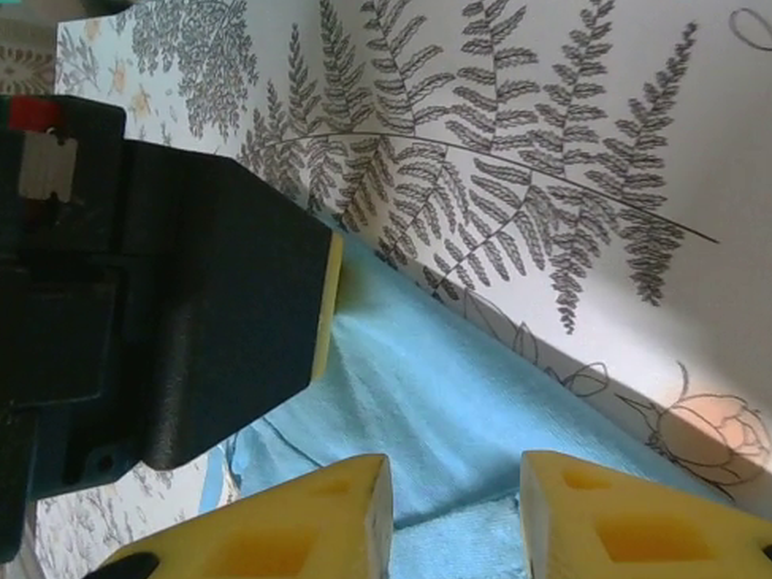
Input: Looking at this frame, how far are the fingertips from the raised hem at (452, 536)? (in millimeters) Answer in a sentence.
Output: It measures 65 mm.
